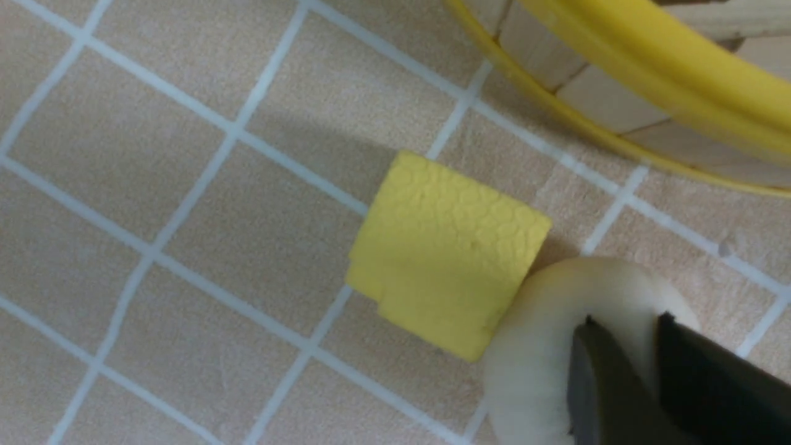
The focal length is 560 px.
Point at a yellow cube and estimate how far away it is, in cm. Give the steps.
Pixel: (448, 241)
Opposite edges: (366, 217), (515, 292)
Span in the image = √((515 - 366)² + (292 - 217)²) = 167 px
Real span ≈ 3.7 cm
Distance from the camera = focal length · real span / span in the image = 560 · 3.7 / 167 = 12.4 cm
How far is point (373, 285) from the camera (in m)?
0.128
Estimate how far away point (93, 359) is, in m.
0.184
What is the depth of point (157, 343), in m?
0.180
